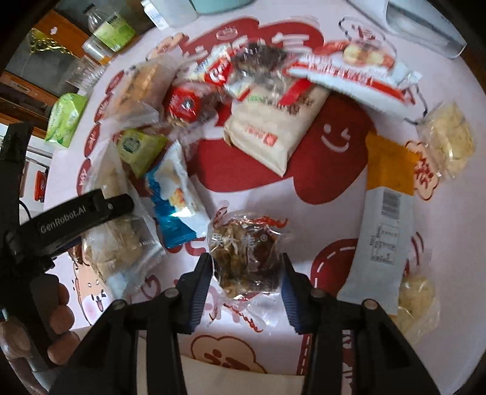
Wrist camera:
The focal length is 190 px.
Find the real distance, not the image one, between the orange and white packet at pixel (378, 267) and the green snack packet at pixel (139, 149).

22.5 cm

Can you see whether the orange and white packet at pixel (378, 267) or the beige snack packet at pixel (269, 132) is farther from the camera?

the beige snack packet

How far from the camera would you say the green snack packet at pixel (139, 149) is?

16.0 cm

